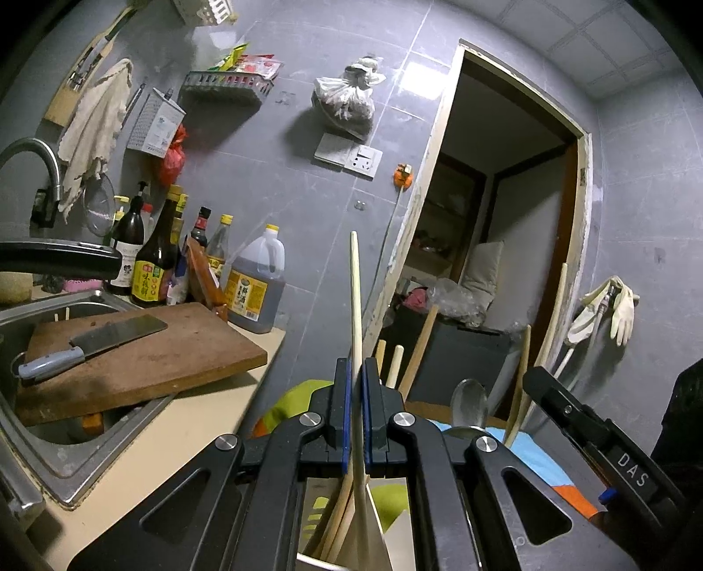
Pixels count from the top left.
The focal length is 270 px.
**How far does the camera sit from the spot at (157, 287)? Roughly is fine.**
46 centimeters

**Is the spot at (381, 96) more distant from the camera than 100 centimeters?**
No

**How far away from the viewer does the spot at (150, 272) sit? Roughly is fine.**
44 centimeters

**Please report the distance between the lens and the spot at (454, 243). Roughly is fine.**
205 centimeters

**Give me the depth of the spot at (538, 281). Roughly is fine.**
117 centimeters

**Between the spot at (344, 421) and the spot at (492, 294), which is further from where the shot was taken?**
The spot at (492, 294)

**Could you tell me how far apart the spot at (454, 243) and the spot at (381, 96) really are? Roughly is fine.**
160 centimeters

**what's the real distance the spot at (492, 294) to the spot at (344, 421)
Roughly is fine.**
172 centimeters

